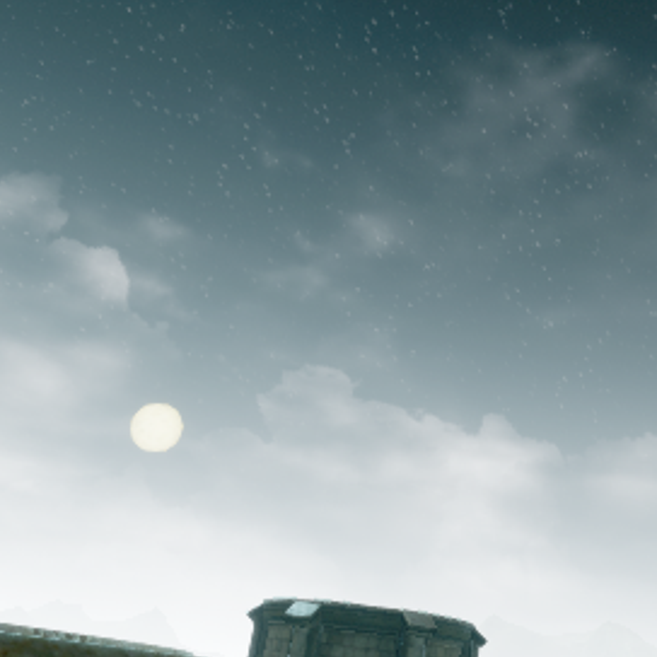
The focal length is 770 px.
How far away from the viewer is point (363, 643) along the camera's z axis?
75.1 ft

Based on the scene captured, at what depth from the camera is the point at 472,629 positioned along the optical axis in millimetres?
24624

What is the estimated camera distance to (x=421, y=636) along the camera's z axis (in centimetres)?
2269

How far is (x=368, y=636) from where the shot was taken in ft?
75.3

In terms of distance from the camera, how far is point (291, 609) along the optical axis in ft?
76.7

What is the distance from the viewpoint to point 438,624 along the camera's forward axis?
23299mm

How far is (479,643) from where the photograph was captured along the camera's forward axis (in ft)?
80.8

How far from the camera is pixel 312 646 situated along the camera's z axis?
75.3ft
